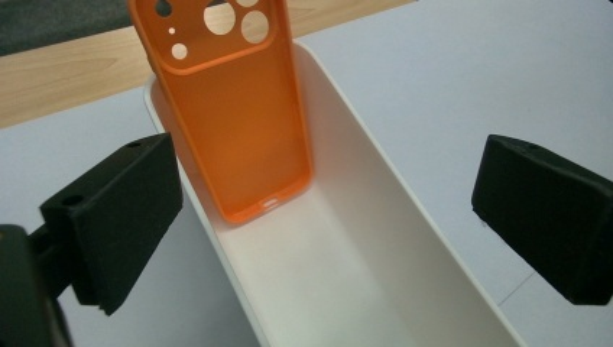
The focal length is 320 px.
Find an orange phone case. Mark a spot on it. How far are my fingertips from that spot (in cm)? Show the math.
Where the fingertips would meet: at (320, 160), depth ≈ 10.8 cm
Orange phone case: at (224, 71), depth ≈ 17.1 cm
Ahead = object depth - fingertip depth = 17.1 - 10.8 = 6.3 cm
Right of the fingertips ≈ -4.9 cm
Down from the fingertips ≈ -5.1 cm
Distance = sqrt(ahead^2 + right^2 + down^2) = sqrt(6.3^2 + (-4.9)^2 + (-5.1)^2) = 9.5 cm
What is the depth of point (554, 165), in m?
0.070
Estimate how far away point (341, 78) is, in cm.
30.5
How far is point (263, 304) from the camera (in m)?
0.206
